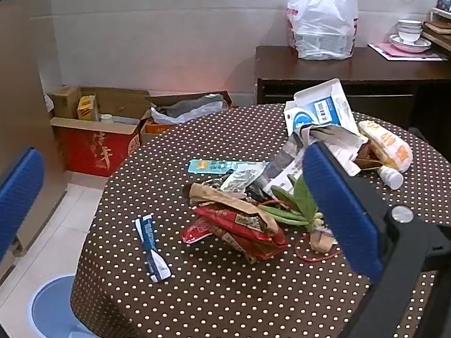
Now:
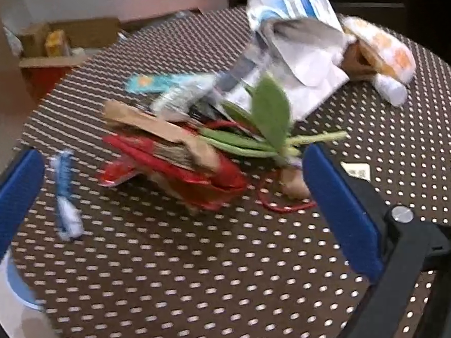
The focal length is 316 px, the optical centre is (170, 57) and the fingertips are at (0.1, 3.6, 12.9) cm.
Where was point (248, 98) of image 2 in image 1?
[290, 185]
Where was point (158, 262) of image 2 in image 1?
[226, 294]
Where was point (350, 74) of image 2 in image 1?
[361, 167]
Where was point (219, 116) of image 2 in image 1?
[266, 196]
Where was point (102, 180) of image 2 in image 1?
[180, 239]
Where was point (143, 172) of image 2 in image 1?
[214, 234]
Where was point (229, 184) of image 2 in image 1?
[279, 242]
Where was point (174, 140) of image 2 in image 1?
[250, 212]
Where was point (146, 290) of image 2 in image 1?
[219, 313]
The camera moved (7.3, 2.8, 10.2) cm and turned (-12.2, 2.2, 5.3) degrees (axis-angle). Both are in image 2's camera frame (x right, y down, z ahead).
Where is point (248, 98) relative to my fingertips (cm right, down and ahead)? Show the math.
Match in image 1: (290, 185)
Lens distortion: too large to triangulate
Depth by eye ≈ 30.8 cm
Right of the camera ≈ 7.9 cm
Down from the camera ≈ 4.1 cm
From the fingertips = (right, down, depth) - fingertips = (7.9, 4.1, 30.8) - (0.1, 3.6, 12.9) = (7.8, 0.5, 17.9) cm
Would the fingertips close on that exact spot? no
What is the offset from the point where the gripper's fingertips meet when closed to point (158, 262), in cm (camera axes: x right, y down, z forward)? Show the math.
Match in image 1: (226, 294)
Lens distortion: too large to triangulate
Depth by eye ≈ 18.5 cm
Right of the camera ≈ -0.8 cm
Down from the camera ≈ 14.1 cm
From the fingertips = (right, down, depth) - fingertips = (-0.8, 14.1, 18.5) - (0.1, 3.6, 12.9) = (-0.9, 10.5, 5.6) cm
Would the fingertips close on that exact spot? no
